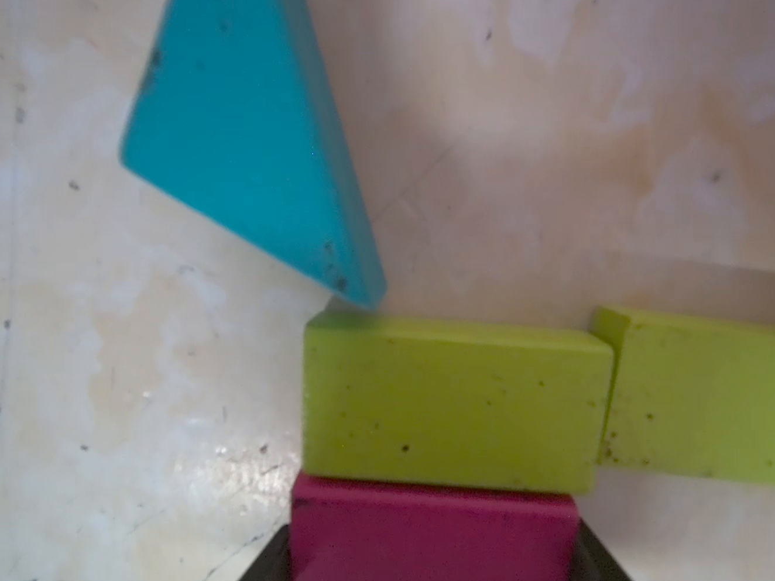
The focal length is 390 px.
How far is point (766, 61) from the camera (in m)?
0.08
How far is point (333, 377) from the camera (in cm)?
7.7
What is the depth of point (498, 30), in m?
0.08
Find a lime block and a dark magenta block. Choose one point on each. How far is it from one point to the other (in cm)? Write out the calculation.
Lime block: pixel (451, 406), depth ≈ 7.8 cm
Dark magenta block: pixel (431, 551), depth ≈ 8.4 cm
Offset across the image ≈ 3.0 cm
Depth offset = 8.4 − 7.8 = 0.6 cm
Distance = √(offset across the image² + depth offset²) = √(3.0² + 0.6²) = 3.1 cm
